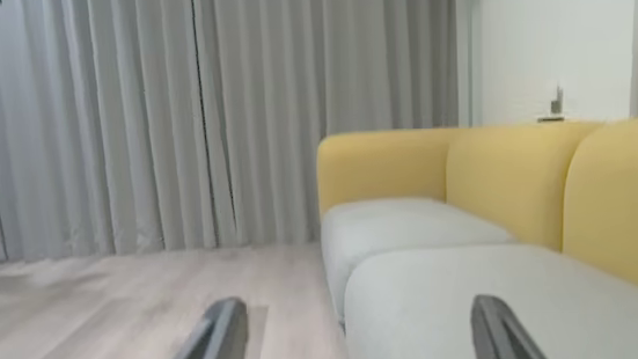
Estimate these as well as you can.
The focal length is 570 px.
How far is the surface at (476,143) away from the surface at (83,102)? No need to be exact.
2.4 meters
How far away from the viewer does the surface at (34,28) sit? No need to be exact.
3.5 meters
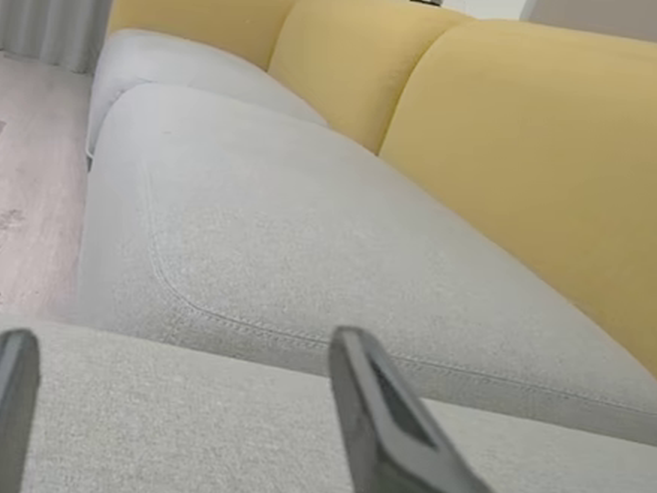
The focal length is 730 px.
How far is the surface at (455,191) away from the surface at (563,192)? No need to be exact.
0.3 meters
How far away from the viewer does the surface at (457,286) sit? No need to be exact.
0.8 meters
